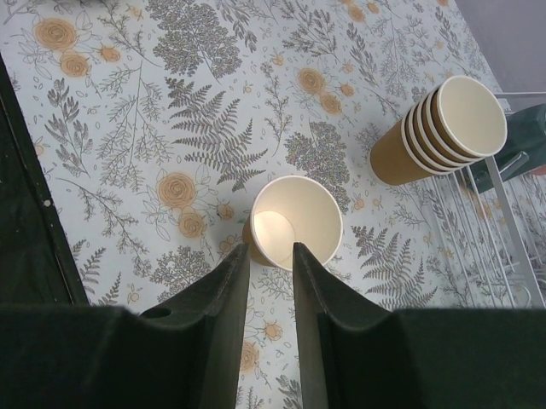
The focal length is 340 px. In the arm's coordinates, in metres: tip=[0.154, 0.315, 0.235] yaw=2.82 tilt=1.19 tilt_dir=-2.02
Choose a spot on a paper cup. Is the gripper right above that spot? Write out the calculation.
Paper cup: at (469, 119)
Going straight down, the gripper lands at: (207, 284)
Error right in the image ≈ 0.230 m
Error up in the image ≈ 0.157 m
Image right, in the arm's axes = (cos(yaw), sin(yaw)) = (cos(2.82), sin(2.82)) = (-0.949, 0.316)
Image up, in the arm's axes = (-sin(yaw), cos(yaw)) = (-0.316, -0.949)
Move = error right × image right + error up × image up = 0.230 × (-0.949, 0.316) + 0.157 × (-0.316, -0.949) = (-0.268, -0.076) m
Goal = tip + move = (0.154, 0.315) + (-0.268, -0.076) = (-0.114, 0.239) m
Length of the move = √((-0.268)² + (-0.076)²) = 0.279 m
Lined up (within 0.02 m)? 0.279 ≥ 0.02, so no
